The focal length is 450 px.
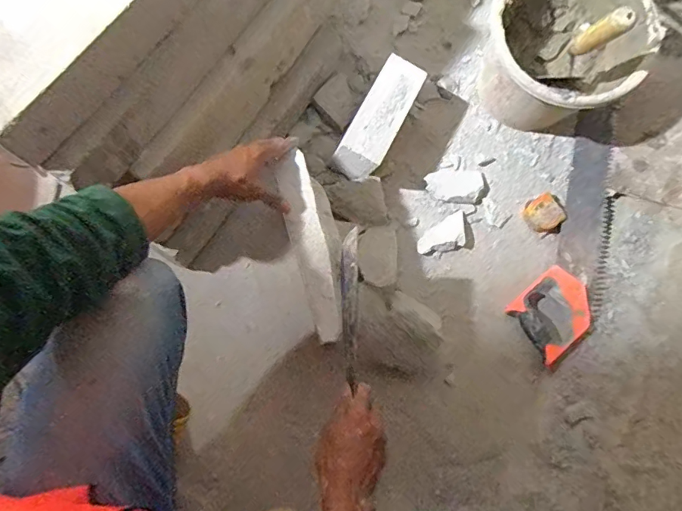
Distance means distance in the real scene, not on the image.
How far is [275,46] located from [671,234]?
73.3 centimetres

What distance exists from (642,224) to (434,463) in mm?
558

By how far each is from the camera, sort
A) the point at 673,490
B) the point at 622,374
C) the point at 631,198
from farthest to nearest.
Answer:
the point at 631,198 → the point at 622,374 → the point at 673,490

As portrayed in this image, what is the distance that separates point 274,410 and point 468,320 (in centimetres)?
38.4

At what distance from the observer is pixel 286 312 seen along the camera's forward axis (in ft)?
2.680

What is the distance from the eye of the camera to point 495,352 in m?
0.819

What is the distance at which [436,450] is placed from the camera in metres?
0.796

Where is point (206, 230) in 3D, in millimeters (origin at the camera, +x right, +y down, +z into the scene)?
(-232, -43, 762)

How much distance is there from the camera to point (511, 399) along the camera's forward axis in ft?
2.608

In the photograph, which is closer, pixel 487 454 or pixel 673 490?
pixel 673 490

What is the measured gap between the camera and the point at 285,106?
0.811 meters

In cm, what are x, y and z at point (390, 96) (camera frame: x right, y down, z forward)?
(8.3, -27.3, 78.1)

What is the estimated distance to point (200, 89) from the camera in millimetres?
632

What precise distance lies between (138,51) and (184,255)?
335mm

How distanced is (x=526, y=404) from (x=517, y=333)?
11.9 centimetres

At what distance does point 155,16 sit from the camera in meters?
0.532

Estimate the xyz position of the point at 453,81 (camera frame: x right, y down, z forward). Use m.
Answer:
(0.225, -0.352, 0.933)

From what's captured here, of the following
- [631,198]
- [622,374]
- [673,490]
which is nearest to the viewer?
[673,490]

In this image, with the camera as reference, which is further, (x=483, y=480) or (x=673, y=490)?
(x=483, y=480)

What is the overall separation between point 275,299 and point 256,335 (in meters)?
0.075

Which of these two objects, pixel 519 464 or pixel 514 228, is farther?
pixel 514 228

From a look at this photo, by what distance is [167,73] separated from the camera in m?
0.586

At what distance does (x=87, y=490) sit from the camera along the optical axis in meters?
0.406
